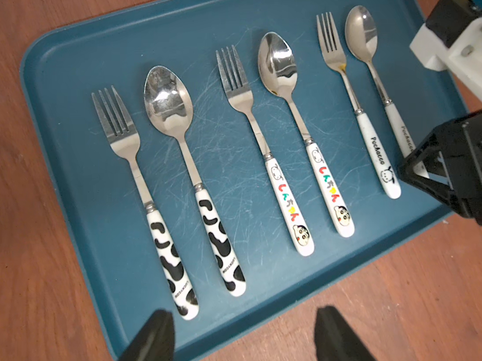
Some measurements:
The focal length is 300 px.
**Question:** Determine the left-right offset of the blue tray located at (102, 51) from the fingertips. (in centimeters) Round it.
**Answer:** left 13

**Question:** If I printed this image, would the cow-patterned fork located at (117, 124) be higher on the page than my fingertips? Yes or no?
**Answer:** yes

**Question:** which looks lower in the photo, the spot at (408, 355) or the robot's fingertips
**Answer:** the spot at (408, 355)

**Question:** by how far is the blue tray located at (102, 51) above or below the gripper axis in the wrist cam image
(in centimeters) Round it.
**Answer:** up 4

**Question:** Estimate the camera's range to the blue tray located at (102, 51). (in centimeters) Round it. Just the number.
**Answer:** 25

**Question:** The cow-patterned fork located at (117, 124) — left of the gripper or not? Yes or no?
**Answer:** yes

